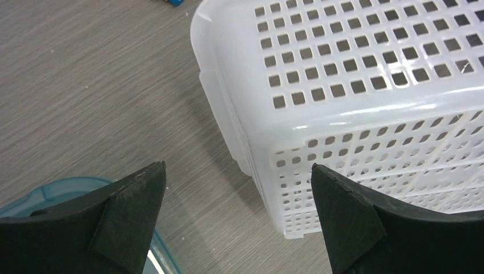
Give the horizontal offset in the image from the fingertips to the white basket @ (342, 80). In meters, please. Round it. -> right by 0.06 meters
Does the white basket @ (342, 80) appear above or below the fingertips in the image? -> above
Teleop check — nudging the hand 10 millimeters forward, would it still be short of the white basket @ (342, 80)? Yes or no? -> yes
